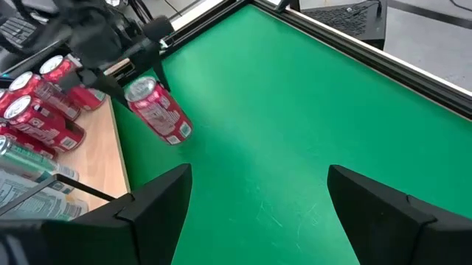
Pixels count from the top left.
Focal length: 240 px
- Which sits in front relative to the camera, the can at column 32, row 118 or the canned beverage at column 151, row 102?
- The canned beverage.
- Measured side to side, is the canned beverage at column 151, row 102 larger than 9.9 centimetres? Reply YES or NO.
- NO.
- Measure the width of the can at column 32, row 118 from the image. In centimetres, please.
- Around 6.3 centimetres.
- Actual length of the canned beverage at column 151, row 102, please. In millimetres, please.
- Around 128 millimetres.
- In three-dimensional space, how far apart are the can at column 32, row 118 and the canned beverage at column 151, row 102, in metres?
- Around 0.247 metres.
